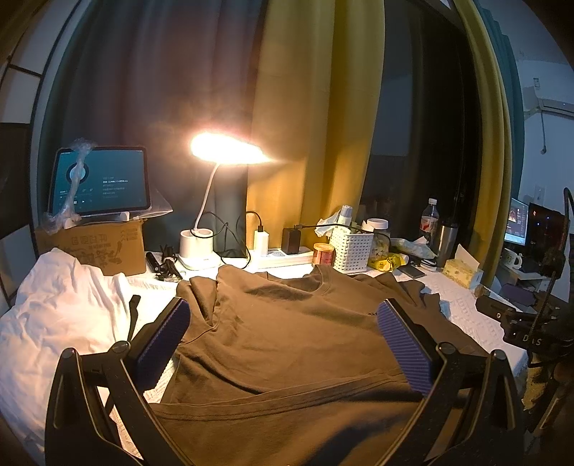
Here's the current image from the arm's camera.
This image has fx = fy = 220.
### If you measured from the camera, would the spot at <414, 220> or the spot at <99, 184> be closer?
spot at <99, 184>

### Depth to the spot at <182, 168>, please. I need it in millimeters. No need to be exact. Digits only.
476

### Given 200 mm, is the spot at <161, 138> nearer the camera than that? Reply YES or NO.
NO

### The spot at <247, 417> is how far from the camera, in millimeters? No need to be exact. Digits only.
181

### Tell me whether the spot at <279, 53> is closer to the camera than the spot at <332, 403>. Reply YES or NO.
NO

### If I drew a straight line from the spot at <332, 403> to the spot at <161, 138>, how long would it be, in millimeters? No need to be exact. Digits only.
604

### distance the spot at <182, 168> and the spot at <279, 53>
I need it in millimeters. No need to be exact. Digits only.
383

